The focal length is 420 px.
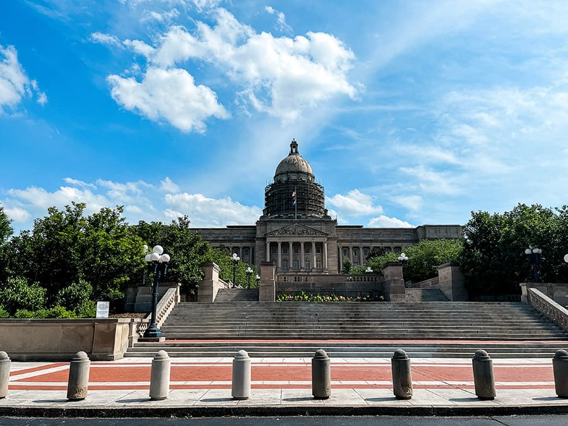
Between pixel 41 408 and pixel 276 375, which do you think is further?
pixel 276 375

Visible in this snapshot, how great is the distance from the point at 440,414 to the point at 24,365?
1324cm

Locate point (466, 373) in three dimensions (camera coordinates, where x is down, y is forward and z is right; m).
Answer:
(4.58, 11.89, 5.22)

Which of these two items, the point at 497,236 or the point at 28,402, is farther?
the point at 497,236

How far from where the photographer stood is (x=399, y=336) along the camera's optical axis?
19.5m

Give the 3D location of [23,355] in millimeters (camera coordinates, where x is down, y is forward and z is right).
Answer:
(5160, 15070, -9418)

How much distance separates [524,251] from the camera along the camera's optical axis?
30391 millimetres

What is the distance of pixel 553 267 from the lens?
2955 centimetres

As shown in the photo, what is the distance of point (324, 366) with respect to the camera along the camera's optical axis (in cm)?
812

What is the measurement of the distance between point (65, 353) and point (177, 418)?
10.1 meters

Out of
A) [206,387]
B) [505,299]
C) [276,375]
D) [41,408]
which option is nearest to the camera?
[41,408]

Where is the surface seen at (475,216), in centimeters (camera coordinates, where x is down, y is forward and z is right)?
(27, 3622, 1665)

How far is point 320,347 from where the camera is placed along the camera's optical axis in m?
15.9

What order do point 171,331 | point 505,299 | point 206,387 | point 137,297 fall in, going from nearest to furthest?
point 206,387 → point 171,331 → point 137,297 → point 505,299

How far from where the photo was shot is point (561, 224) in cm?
2992

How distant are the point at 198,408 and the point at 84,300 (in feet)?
56.5

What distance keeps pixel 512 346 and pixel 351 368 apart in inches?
321

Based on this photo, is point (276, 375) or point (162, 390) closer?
point (162, 390)

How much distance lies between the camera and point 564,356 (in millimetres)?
8148

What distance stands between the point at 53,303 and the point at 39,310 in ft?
14.0

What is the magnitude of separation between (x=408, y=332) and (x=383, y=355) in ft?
15.3

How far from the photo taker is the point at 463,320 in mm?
21344

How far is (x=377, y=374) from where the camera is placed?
11.5 m
